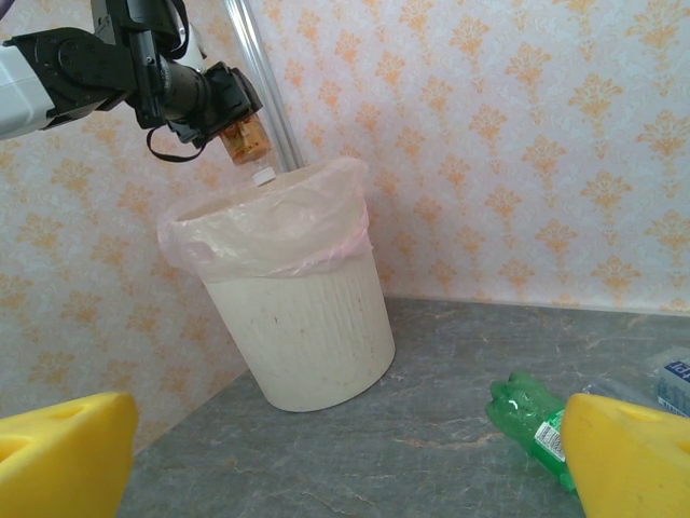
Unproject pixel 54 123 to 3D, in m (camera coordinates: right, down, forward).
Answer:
(-0.243, -0.108, 0.343)

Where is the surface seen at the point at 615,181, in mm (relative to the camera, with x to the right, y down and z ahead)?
(351, -97, 552)

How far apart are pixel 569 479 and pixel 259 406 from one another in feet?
1.409

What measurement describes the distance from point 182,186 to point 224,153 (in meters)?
0.110

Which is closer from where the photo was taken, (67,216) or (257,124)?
(257,124)

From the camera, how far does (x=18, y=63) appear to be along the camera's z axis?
1.007ft

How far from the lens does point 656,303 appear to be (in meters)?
0.576

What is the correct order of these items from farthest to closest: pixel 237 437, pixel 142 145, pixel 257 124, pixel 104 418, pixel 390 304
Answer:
pixel 390 304
pixel 142 145
pixel 237 437
pixel 257 124
pixel 104 418

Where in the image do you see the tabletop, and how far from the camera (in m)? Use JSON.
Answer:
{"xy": [377, 453], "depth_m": 0.470}

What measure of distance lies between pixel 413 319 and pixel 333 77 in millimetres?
462

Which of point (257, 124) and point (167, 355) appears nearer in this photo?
point (257, 124)

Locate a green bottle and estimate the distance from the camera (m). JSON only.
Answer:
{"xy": [526, 419], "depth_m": 0.382}

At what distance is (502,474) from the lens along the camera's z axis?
0.396 meters

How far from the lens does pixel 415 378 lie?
57.7cm

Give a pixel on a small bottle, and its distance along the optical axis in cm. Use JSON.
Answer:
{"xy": [250, 142], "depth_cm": 52.0}

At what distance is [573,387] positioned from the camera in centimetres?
46.8

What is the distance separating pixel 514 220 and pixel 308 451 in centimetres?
45.4

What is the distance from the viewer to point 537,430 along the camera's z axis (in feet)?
1.205

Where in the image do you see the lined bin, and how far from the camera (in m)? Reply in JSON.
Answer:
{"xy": [307, 324], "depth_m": 0.529}

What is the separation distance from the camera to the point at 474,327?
648 mm

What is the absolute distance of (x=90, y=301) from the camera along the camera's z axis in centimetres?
64.1
